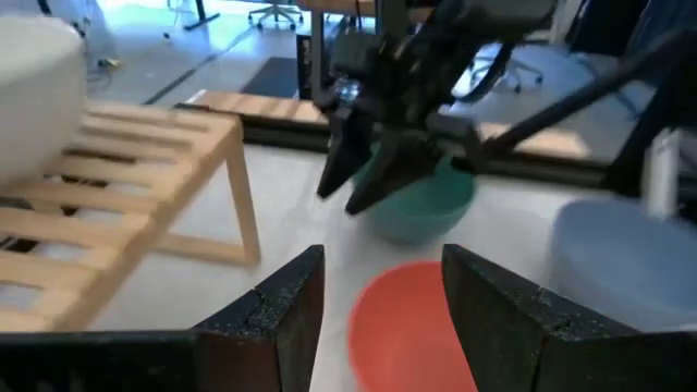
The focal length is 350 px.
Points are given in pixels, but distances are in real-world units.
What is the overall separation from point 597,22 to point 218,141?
4513 millimetres

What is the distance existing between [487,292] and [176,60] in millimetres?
3488

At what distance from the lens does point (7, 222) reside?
0.196m

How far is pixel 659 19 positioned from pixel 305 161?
4.069 meters

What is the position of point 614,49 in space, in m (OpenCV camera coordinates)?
(2.716, -1.547, 3.595)

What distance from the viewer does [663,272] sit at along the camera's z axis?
1.232 ft

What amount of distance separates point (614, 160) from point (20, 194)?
71.7 cm

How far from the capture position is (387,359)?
1.012ft

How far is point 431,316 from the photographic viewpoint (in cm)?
33.2

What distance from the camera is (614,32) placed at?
351.7cm

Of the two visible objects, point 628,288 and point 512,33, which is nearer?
point 512,33

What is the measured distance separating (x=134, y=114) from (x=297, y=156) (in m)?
0.314

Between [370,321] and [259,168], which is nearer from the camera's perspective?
[370,321]

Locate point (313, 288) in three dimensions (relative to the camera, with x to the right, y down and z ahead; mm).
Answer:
(-9, 21, 84)

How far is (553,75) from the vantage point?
3.433 meters

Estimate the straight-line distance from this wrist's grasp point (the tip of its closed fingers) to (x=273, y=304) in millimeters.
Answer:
49

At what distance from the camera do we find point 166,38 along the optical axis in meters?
3.397

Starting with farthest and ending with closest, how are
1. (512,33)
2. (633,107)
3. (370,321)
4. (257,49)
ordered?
(257,49)
(633,107)
(370,321)
(512,33)

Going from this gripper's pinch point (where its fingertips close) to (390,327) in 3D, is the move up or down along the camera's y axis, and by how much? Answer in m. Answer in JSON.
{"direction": "down", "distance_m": 0.097}

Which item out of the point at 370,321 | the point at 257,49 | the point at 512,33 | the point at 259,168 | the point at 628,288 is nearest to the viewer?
the point at 512,33

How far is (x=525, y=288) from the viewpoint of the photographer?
7.5 centimetres

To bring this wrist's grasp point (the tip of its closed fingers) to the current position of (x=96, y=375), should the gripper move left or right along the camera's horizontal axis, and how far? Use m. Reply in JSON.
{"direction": "left", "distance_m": 0.036}

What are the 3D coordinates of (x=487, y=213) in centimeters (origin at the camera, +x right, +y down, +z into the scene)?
(19.3, 2.1, 50.0)

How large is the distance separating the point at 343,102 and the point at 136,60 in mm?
3351

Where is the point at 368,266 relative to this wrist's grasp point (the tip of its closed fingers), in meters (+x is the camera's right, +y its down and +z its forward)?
(0.010, 0.059, 0.305)

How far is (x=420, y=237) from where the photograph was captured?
0.411 meters

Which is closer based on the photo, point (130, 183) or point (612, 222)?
point (130, 183)
